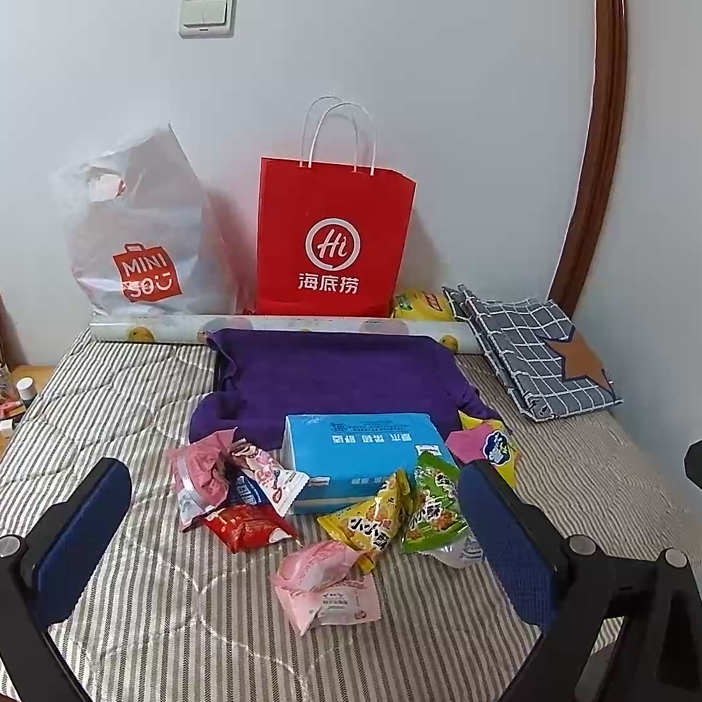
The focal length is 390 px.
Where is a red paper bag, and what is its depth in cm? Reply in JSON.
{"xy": [332, 227], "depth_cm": 57.4}
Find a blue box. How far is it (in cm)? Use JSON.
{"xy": [346, 454], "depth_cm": 34.0}
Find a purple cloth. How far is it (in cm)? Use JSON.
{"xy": [268, 374], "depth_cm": 53.4}
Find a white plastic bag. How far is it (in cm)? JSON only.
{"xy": [141, 230], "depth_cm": 49.6}
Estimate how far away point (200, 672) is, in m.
0.204
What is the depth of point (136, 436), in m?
0.413
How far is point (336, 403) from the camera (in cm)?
49.4
